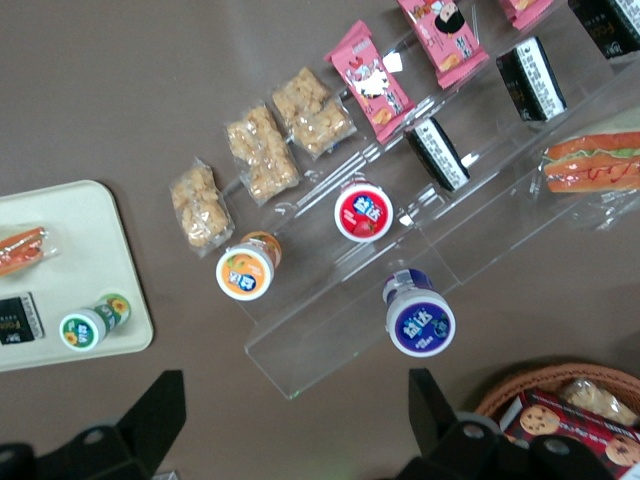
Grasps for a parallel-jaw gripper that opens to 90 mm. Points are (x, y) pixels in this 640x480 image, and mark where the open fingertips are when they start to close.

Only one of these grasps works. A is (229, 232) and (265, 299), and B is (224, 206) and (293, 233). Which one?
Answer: A

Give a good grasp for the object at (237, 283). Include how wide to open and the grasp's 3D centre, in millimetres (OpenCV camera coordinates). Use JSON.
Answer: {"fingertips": [[222, 241], [278, 289]], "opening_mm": 77, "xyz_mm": [-78, 26, 408]}

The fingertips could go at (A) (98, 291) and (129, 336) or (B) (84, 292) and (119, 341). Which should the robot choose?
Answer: B

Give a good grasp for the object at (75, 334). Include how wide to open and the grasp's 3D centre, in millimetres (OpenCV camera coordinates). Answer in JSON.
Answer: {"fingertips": [[76, 301], [110, 344]], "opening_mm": 75, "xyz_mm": [-323, 116, 535]}

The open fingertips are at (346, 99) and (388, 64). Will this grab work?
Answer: Yes

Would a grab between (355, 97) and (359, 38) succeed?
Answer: No

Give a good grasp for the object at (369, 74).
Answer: [[345, 103], [393, 69]]

